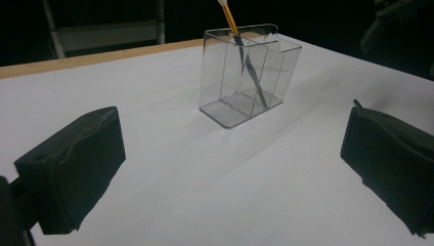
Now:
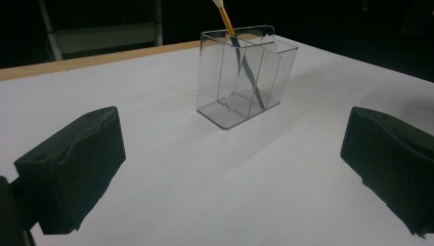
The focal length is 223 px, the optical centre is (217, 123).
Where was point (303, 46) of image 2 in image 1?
[306, 45]
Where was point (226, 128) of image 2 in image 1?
[229, 127]
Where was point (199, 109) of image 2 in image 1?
[201, 108]
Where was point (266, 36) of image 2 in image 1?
[269, 35]
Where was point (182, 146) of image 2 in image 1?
[184, 145]
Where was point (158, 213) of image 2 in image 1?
[160, 212]
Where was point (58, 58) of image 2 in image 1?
[61, 56]
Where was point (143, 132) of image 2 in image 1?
[146, 131]
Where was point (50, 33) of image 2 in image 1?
[53, 30]
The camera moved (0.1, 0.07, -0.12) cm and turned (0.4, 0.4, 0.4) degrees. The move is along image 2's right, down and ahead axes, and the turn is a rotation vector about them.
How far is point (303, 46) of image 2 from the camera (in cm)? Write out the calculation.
Match in image 1: (306, 45)
Lens distortion: small
Without the rotation = (306, 45) rotated by (-0.4, -0.4, -0.4) degrees = (303, 46)
Disparity in x = 303 - 303 = 0 px, too small to triangulate
Depth ≈ 64.5 cm
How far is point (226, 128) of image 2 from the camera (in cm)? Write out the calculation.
Match in image 1: (229, 127)
Lens distortion: small
Without the rotation = (229, 127) rotated by (-0.4, -0.4, -0.4) degrees = (227, 128)
Disparity in x = 227 - 226 = 1 px, too small to triangulate
Depth ≈ 27.6 cm
